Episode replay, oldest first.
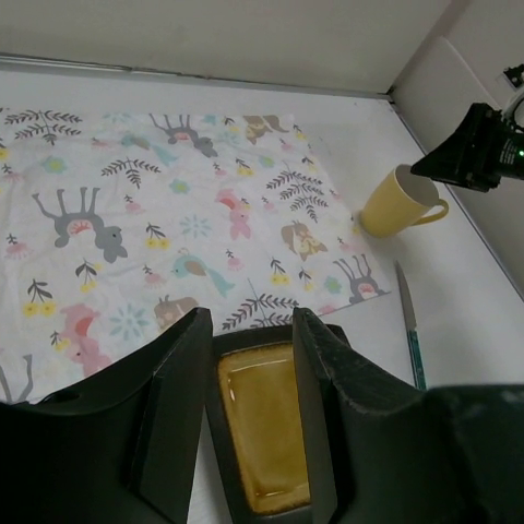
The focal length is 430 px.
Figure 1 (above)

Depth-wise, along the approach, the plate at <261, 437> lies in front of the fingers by two inches.
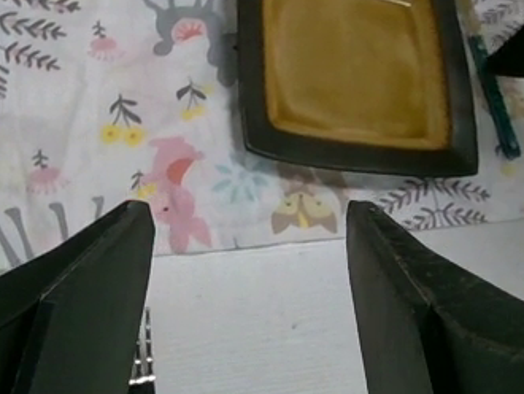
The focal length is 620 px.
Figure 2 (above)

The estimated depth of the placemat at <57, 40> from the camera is sixteen inches.
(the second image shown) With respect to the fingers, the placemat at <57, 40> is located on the left.
